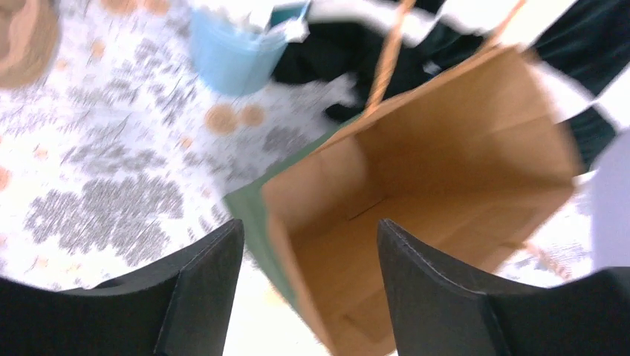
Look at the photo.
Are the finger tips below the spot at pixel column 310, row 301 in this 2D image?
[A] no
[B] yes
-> [A] no
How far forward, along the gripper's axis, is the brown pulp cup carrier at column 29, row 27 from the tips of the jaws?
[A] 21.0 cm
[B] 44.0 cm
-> [A] 21.0 cm
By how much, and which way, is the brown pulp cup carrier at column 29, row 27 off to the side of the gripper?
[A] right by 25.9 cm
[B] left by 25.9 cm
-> [B] left by 25.9 cm
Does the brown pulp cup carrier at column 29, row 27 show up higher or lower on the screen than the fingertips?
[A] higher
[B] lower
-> [A] higher
